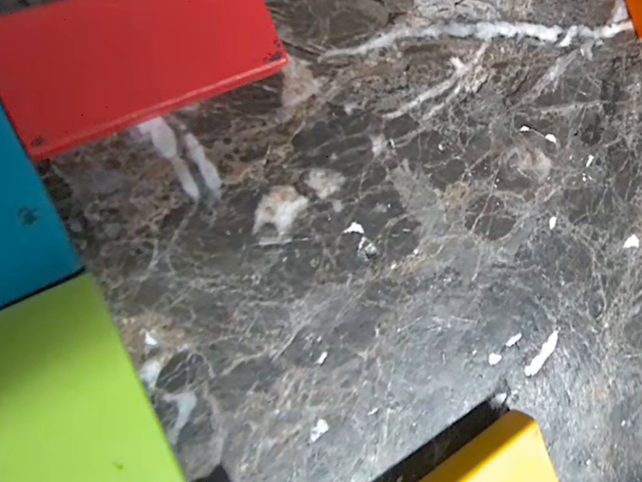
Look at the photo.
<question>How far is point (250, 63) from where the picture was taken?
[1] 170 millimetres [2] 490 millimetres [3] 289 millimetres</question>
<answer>1</answer>
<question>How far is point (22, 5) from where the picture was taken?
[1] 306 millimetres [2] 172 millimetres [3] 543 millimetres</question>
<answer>2</answer>
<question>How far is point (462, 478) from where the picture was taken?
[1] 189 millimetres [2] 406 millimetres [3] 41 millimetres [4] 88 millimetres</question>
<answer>1</answer>
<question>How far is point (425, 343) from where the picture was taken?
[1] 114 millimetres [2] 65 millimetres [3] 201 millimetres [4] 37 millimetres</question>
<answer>3</answer>
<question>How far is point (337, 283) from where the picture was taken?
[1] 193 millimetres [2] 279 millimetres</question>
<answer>1</answer>
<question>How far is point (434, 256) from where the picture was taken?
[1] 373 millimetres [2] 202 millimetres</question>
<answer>2</answer>
